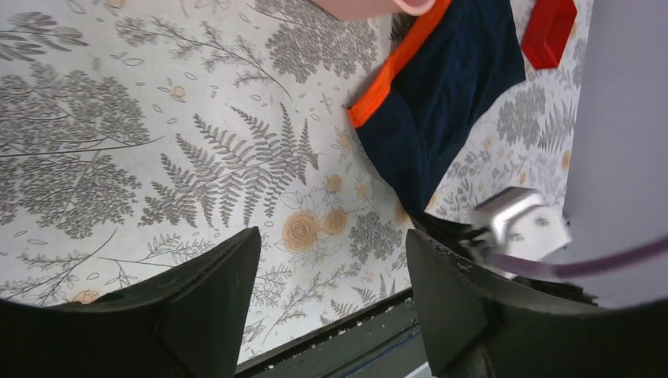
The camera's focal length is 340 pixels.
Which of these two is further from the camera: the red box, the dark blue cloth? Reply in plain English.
Probably the red box.
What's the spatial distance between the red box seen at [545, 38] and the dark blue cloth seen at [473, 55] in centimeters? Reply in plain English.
I'd say 15.4 centimeters.
